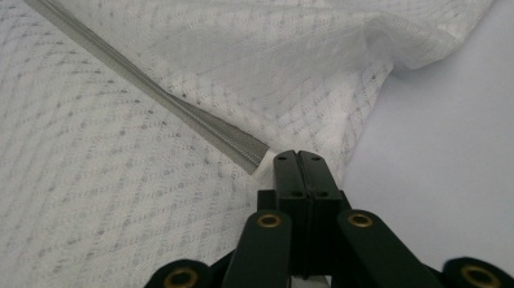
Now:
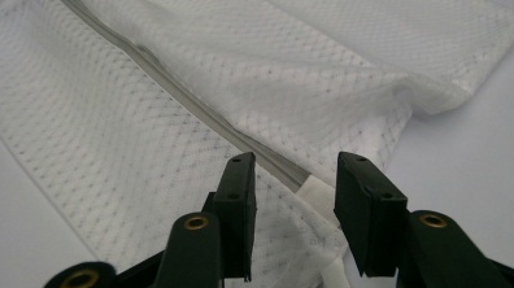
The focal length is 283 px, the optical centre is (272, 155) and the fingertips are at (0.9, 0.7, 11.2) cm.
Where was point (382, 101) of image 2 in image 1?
[352, 53]
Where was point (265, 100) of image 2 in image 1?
[202, 58]
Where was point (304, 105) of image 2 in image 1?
[252, 62]
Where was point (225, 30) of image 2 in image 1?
out of view
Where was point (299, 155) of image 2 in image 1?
[251, 126]
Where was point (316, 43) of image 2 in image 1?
out of view
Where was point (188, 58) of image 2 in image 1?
[94, 7]
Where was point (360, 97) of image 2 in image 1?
[322, 48]
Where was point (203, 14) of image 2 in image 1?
out of view
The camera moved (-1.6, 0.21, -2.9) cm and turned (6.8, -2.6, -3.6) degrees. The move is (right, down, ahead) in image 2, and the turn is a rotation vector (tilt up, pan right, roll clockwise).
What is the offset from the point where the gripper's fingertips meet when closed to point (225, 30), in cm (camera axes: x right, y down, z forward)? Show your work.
Same point in image 1: out of view, so can't triangulate
Depth ≈ 20.3 cm
Right of the camera = (x − centre x) × depth / focal length = (225 − 272) × 20.3 / 283 = -3.4 cm
Down from the camera = (y − centre y) × depth / focal length = (30 − 155) × 20.3 / 283 = -9.0 cm
From the fingertips = (right, down, depth) − fingertips = (-3.4, -9.0, 20.3) − (0.9, 0.7, 11.2) = (-4.3, -9.7, 9.1) cm
Between the fingers? no
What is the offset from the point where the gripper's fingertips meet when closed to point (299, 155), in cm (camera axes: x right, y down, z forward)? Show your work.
Same point in image 1: (251, 126)
Lens distortion: small
Corrected for the turn = (251, 126) rotated by (-6.8, 2.6, 3.6) degrees = (265, 159)
Disparity in x = 265 − 299 = -34 px
Pixels from centre = 265 − 272 = -7 px
Depth = (focal length × move right − pixels from centre × move ahead) / disparity = (283 × (-1.6) − (-7) × (-2.9)) / (-34) = (-452.8 − 20.3) / (-34) = -473.1 / (-34) = 13.9 cm
Right of the camera = (x − centre x) × depth / focal length = (299 − 272) × 13.9 / 283 = 1.3 cm
Down from the camera = (y − centre y) × depth / focal length = (155 − 155) × 13.9 / 283 = 0.0 cm
From the fingertips = (right, down, depth) − fingertips = (1.3, 0.0, 13.9) − (0.9, 0.7, 11.2) = (0.4, -0.7, 2.7) cm
Between the fingers? no
